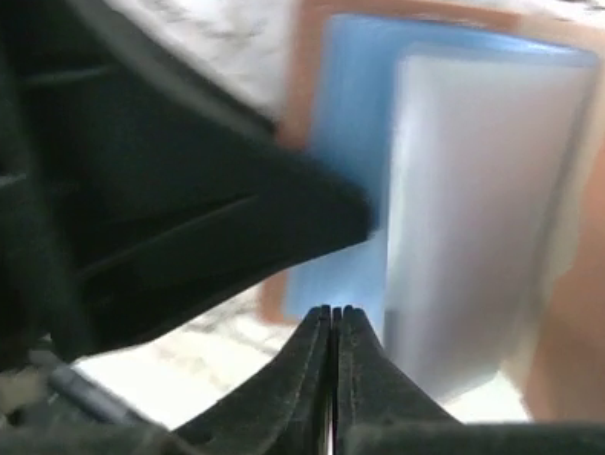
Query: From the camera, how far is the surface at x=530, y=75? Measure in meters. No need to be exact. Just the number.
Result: 0.14
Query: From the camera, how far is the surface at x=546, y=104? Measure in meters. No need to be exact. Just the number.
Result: 0.14
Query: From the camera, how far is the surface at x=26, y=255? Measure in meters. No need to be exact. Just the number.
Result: 0.12
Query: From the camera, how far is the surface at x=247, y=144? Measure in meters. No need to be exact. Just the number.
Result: 0.14
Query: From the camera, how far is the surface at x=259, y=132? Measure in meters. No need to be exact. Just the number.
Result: 0.14
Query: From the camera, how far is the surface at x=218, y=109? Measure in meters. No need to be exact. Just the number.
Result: 0.13
